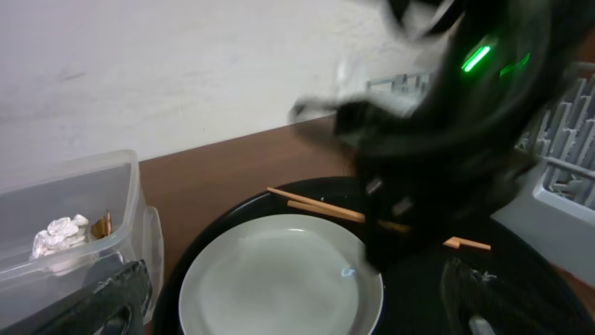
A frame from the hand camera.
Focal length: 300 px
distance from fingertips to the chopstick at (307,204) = 30.3 cm
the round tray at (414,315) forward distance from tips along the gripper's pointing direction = 11.0 cm
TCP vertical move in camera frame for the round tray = Down
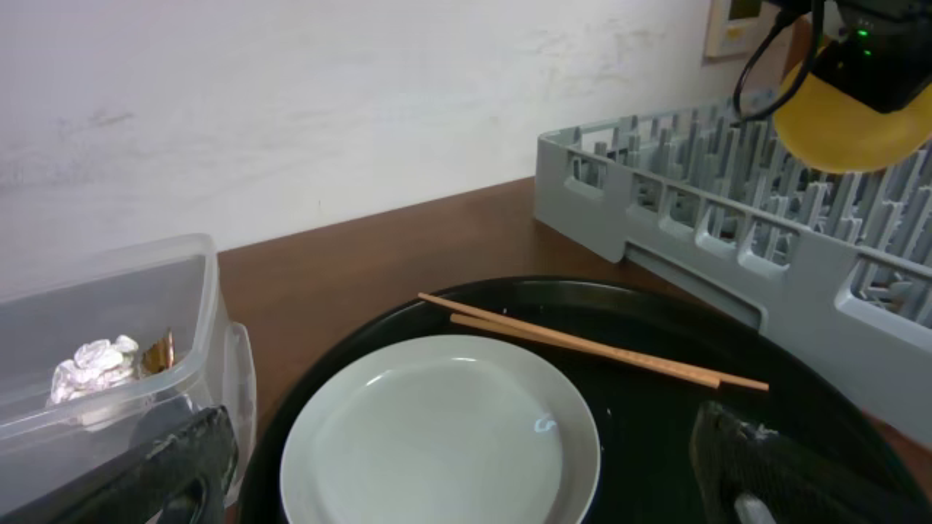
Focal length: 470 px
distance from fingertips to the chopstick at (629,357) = 28.5 cm
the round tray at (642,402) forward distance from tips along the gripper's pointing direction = 17.8 cm
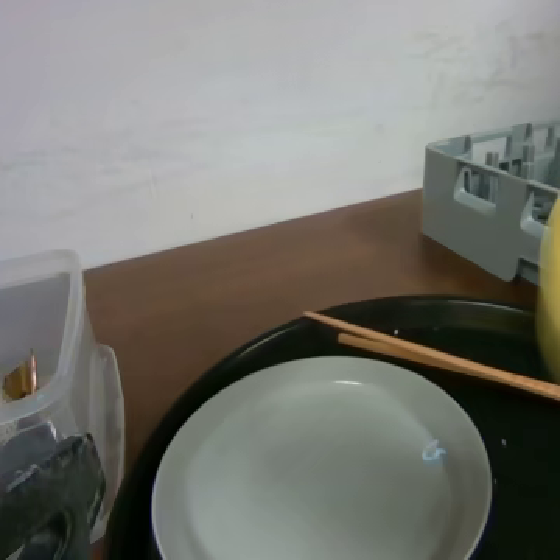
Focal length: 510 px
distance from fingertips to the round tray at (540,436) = 26.3 cm
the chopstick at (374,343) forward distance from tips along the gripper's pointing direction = 26.2 cm
